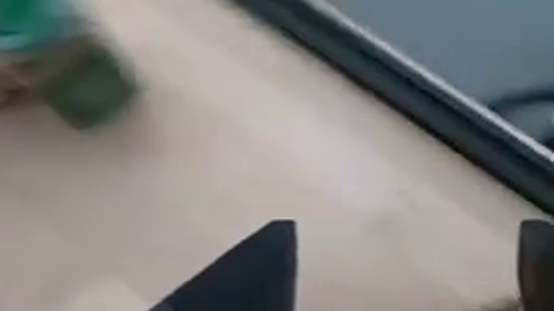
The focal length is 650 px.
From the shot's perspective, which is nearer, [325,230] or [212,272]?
[212,272]

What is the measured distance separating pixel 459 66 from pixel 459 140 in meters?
0.96

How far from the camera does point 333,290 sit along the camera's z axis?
33.5 centimetres

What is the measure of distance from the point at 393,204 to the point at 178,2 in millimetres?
169

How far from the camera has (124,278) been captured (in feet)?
1.13

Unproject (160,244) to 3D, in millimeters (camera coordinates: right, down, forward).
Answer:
(-60, 46, 347)

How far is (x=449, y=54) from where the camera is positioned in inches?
49.16

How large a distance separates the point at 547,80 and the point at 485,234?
3.261 feet

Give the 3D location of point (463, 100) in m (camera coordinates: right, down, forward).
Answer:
(0.101, -0.029, 0.339)

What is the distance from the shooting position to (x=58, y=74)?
11.51 inches

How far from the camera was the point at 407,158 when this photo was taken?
349 millimetres

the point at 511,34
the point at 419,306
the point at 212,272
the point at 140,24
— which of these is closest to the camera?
the point at 212,272

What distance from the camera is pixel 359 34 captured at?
13.79 inches

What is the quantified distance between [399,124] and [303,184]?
6.2 centimetres

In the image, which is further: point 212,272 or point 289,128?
point 289,128

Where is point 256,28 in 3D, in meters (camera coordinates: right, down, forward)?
(-0.011, -0.073, 0.372)

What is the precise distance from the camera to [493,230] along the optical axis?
33.6cm

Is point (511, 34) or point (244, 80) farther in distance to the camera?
point (511, 34)

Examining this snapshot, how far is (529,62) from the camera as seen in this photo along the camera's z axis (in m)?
1.23

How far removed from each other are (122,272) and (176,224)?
36mm

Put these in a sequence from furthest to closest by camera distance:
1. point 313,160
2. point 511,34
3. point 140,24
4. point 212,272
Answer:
point 511,34, point 140,24, point 313,160, point 212,272

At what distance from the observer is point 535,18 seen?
124.9 centimetres

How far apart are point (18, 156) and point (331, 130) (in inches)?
6.65
